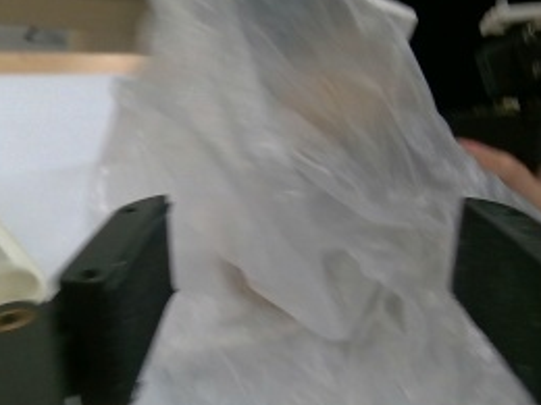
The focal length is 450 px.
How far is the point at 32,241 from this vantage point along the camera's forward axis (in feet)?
0.809

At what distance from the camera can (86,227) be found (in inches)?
10.57

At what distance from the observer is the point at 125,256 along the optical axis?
75mm

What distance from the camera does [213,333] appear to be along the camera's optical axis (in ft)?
0.716

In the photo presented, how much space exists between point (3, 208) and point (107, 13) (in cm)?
158.6

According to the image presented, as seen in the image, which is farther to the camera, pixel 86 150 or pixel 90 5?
pixel 90 5

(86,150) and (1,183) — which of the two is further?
(86,150)

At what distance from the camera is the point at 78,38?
2.092 meters

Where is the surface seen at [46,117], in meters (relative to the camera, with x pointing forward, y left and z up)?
(0.358, 0.177, 0.067)

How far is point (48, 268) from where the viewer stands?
0.769 feet

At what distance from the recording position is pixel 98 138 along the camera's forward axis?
0.356 metres

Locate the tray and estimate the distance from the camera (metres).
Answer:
[5, 283], 0.122 metres

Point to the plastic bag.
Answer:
(296, 179)

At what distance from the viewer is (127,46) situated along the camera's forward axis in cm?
182.9

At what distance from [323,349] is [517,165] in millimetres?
146

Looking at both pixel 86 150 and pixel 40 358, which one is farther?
pixel 86 150

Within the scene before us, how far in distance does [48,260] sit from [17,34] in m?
2.336

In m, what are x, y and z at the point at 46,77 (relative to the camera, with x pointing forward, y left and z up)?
(0.414, 0.204, 0.114)

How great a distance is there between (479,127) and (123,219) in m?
0.227
